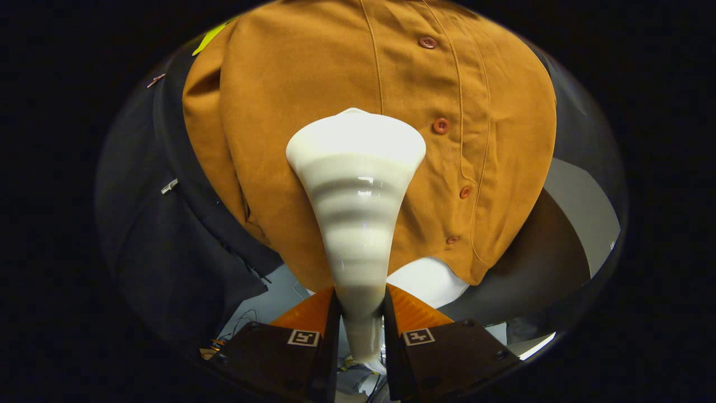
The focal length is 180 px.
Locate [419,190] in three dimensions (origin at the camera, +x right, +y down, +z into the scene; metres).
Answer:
(0.057, -0.022, 0.172)

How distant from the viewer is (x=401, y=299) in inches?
4.41

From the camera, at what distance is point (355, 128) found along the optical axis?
12.1 cm

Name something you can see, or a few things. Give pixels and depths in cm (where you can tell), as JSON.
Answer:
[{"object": "button placket", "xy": [441, 125], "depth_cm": 13.4}, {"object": "dark garment", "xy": [168, 224]}, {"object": "hem", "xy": [475, 277]}, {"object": "shirt", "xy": [314, 84], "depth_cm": 10.8}]

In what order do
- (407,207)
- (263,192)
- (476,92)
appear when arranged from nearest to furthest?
(476,92) → (263,192) → (407,207)

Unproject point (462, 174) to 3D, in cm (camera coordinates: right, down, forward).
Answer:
(10.2, -4.0, 16.3)

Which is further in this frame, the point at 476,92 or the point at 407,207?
the point at 407,207

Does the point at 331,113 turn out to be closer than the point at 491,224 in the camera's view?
Yes

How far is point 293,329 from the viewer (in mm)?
66

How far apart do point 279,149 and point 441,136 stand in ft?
0.47

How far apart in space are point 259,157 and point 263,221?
8.0 cm

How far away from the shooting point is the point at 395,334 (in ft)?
0.23

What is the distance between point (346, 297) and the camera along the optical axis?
115 mm

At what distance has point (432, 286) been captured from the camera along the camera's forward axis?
31.0cm

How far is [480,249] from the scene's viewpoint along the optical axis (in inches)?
9.27

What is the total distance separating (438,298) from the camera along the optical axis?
13.96 inches

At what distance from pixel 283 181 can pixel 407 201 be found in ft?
0.40

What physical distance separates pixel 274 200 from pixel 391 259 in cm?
17.5
